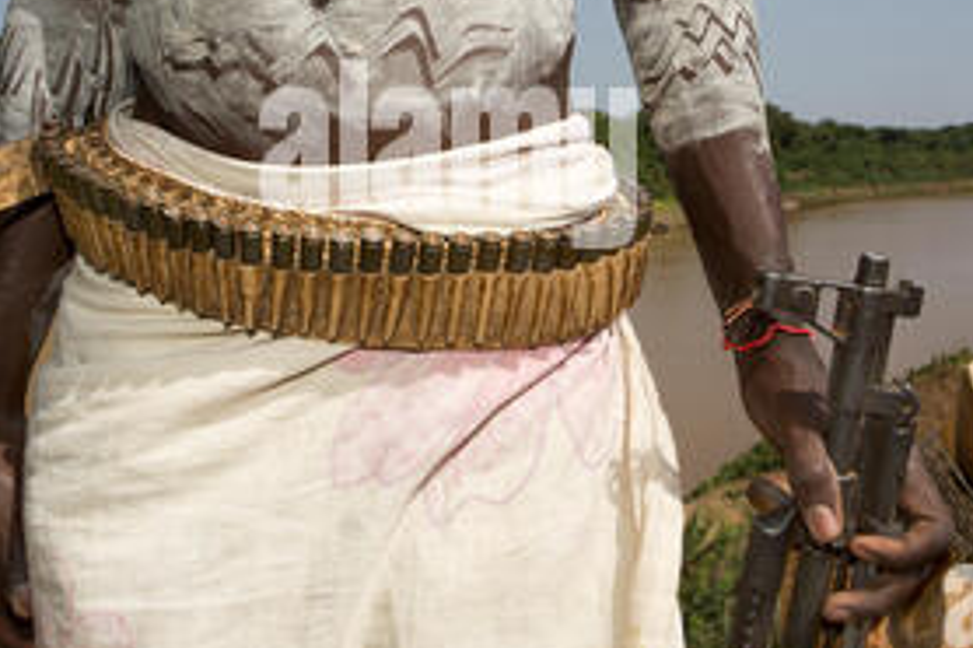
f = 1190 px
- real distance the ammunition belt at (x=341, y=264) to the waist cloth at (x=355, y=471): 0.118 m
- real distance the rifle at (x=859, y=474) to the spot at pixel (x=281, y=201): 0.376 m
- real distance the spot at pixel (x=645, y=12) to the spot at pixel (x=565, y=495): 0.315 m
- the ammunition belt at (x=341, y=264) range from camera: 0.641 m
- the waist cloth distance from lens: 0.662 m
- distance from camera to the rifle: 0.708 m
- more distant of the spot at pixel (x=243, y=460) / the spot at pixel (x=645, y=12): the spot at pixel (x=645, y=12)
